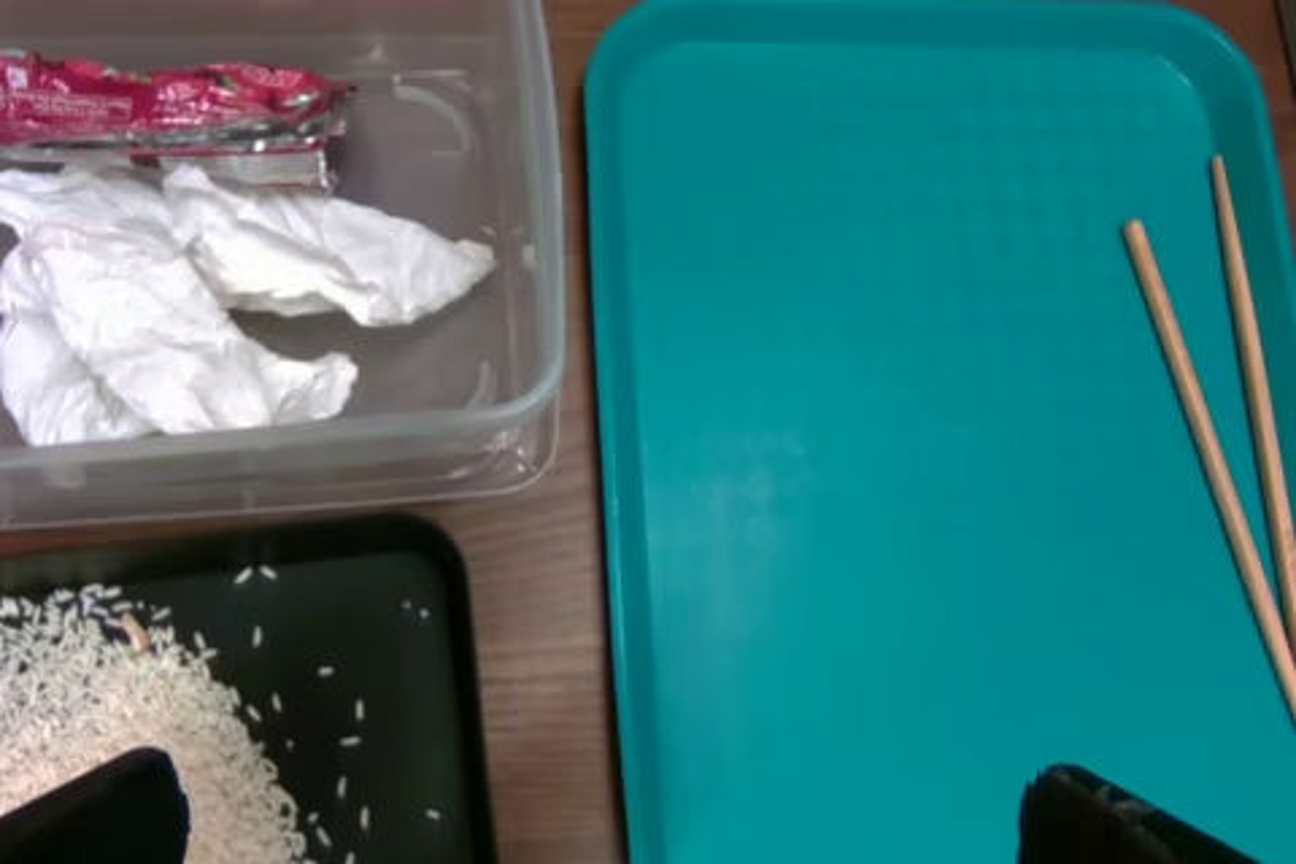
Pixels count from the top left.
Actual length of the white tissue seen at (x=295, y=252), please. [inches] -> 3.9 inches.
